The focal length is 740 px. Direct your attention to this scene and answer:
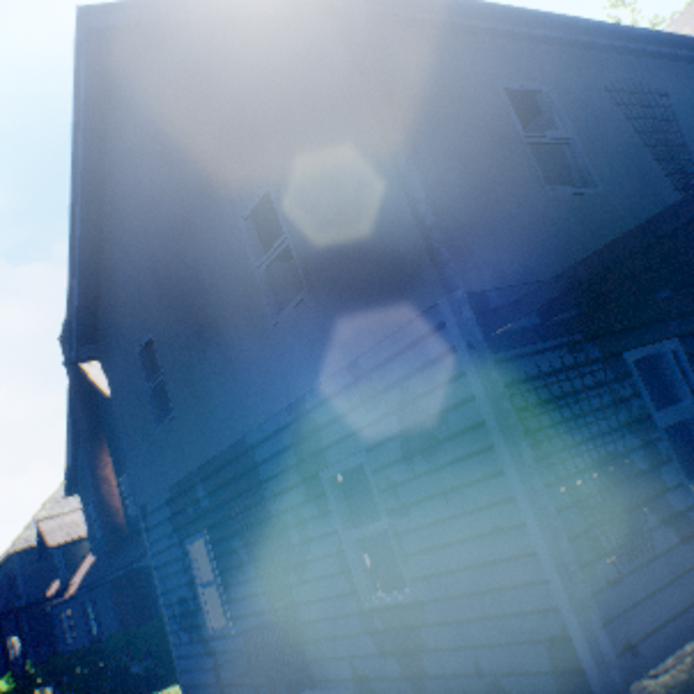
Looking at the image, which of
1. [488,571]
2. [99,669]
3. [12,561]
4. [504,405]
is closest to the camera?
[504,405]

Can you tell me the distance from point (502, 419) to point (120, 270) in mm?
9484

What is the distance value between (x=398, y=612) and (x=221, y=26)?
7497mm

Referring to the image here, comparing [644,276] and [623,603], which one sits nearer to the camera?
[623,603]

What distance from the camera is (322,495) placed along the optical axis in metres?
9.12

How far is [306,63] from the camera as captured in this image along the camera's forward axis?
7.95 meters

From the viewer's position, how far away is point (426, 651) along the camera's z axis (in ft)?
26.0

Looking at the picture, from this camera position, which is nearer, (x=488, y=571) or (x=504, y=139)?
(x=488, y=571)

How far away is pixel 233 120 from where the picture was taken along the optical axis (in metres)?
9.50

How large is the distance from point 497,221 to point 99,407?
23618mm

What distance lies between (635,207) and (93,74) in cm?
948

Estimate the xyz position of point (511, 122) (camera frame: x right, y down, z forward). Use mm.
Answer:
(1910, -2649, 8353)

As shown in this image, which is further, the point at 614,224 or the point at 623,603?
the point at 614,224

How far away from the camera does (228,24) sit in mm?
9217

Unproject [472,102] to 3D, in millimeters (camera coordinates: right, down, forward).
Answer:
(1415, -2817, 8120)

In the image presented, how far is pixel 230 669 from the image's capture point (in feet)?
40.1

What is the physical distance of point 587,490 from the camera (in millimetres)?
6788

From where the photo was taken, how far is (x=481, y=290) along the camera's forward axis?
7055mm

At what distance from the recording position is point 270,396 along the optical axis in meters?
9.83

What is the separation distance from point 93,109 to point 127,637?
1224cm

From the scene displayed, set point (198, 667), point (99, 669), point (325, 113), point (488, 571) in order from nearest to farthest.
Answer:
point (488, 571) → point (325, 113) → point (198, 667) → point (99, 669)

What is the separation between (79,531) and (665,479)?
3510 centimetres

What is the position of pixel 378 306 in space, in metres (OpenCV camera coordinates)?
(0.31, -0.45, 7.63)
